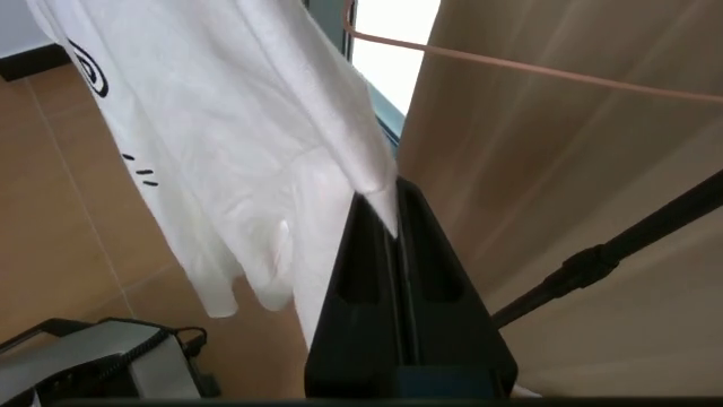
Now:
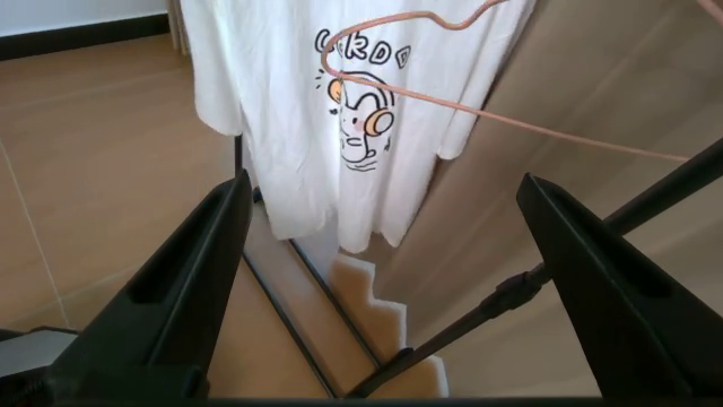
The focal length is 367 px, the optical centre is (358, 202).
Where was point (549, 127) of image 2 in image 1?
[616, 73]
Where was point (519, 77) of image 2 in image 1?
[577, 18]
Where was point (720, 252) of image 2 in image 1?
out of view
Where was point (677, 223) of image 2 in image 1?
out of view
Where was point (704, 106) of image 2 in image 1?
out of view
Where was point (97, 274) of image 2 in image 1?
[153, 266]
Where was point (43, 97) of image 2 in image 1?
[89, 101]
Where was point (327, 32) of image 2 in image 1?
out of view
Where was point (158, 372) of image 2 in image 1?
on the gripper
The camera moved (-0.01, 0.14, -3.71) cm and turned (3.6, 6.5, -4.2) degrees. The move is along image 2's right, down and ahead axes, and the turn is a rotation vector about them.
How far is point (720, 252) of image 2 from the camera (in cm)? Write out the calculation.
Match in image 1: out of view, so can't triangulate
Depth ≈ 43.0 cm
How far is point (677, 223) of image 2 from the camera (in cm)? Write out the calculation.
Match in image 1: out of view, so can't triangulate
Depth ≈ 45.4 cm
